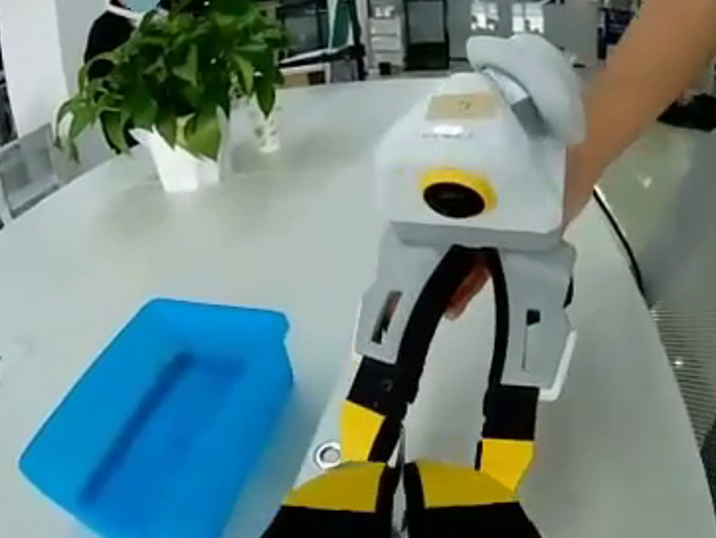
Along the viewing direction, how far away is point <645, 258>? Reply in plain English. From the viewpoint of this photo, point <645, 258> is 0.328 meters away.
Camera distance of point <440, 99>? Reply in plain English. From where the picture was taken, point <440, 99> is about 0.142 meters away.
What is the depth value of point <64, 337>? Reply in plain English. From the viewpoint of this photo, point <64, 337> is 0.344 meters away.
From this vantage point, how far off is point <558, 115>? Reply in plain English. The depth of point <558, 115> is 0.130 meters.
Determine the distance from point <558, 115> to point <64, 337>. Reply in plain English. The segment joining point <558, 115> and point <64, 337> has a length of 0.446 meters.
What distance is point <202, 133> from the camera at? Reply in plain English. Relative to the camera, point <202, 133> sits at a depth of 0.544 meters.
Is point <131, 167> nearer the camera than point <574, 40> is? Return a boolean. True
